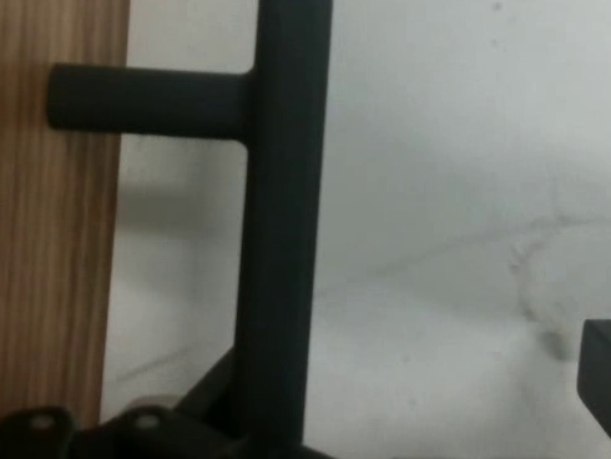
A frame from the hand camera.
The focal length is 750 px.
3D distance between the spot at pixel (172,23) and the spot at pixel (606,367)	15 cm
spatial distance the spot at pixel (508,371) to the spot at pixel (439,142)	7 cm
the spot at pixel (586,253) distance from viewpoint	22 cm
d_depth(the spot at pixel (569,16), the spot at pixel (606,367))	5 cm
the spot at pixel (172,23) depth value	22 cm
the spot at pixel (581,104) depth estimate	21 cm
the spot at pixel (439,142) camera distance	22 cm
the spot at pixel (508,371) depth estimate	22 cm
